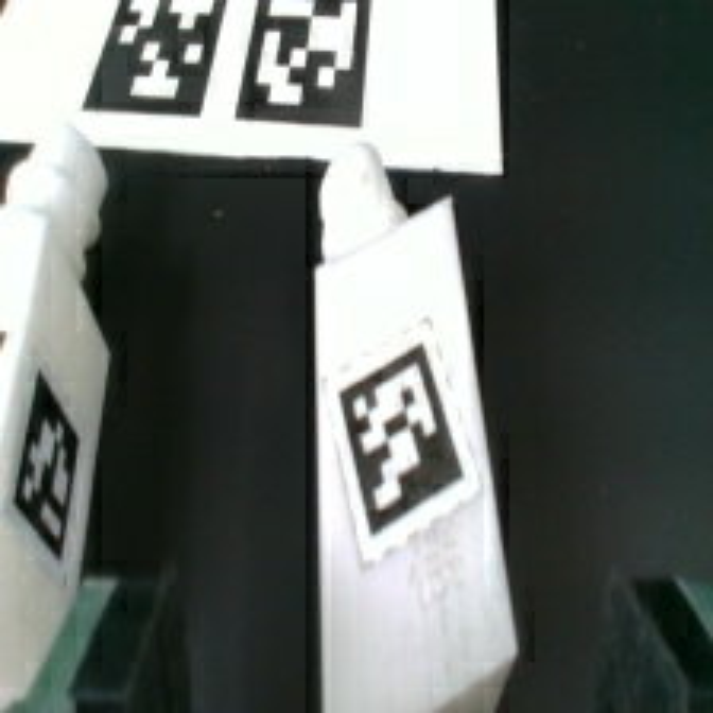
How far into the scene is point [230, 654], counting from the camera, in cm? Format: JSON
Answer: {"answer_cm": 12}
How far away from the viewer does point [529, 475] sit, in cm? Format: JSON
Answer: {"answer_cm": 14}
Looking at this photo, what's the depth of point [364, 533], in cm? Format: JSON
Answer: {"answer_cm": 10}
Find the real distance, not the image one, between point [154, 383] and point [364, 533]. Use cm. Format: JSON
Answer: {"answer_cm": 9}
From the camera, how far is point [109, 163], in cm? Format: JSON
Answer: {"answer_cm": 19}
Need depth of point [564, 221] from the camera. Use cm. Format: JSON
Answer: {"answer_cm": 17}
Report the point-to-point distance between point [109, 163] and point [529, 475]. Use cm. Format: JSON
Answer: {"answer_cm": 16}
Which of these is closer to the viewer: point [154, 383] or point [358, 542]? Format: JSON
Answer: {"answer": "point [358, 542]"}
